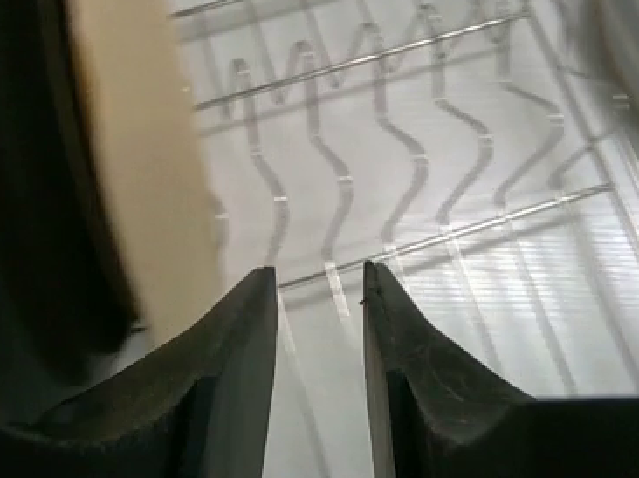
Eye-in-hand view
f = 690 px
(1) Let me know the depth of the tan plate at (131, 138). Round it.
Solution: Relative to the camera, the tan plate at (131, 138) sits at a depth of 19 cm.
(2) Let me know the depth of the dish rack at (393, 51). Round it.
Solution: Relative to the camera, the dish rack at (393, 51) sits at a depth of 39 cm.
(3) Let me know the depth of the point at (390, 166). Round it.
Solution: Relative to the camera, the point at (390, 166) sits at a depth of 37 cm.
